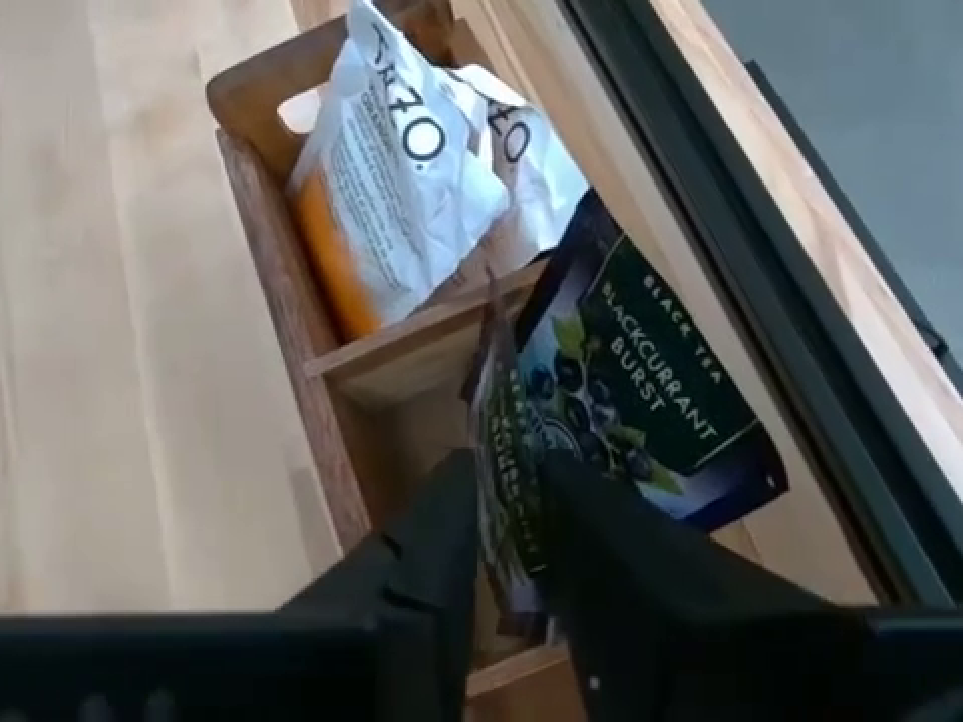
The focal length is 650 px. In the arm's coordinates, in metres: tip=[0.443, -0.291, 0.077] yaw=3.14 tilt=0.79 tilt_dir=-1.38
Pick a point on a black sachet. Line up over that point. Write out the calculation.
Black sachet: pixel (647, 402)
Going straight down, the gripper lands at: (549, 538)
Offset right in the image ≈ 0.023 m
Offset up in the image ≈ 0.014 m
Image right, in the arm's axes = (cos(yaw), sin(yaw)) = (cos(3.14), sin(3.14)) = (-1.000, 0.002)
Image up, in the arm's axes = (-sin(yaw), cos(yaw)) = (-0.002, -1.000)
Move = offset right × image right + offset up × image up = 0.023 × (-1.000, 0.002) + 0.014 × (-0.002, -1.000) = (-0.023, -0.014) m
New position = tip + move = (0.443, -0.291) + (-0.023, -0.014) = (0.420, -0.305) m
Length of the move = √((-0.023)² + (-0.014)²) = 0.027 m
Lined up before moving (within 0.02 m)? 0.027 ≥ 0.02, so no
